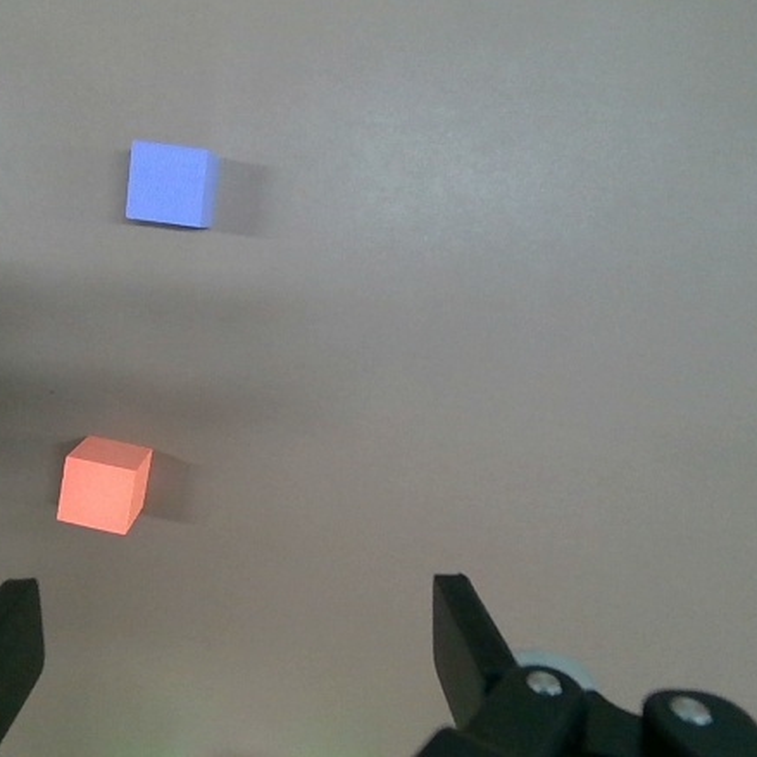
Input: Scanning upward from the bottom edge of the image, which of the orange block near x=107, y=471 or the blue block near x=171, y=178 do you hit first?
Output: the orange block
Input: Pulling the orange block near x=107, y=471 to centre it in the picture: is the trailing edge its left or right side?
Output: left
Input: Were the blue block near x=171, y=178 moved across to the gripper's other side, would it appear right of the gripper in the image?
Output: yes
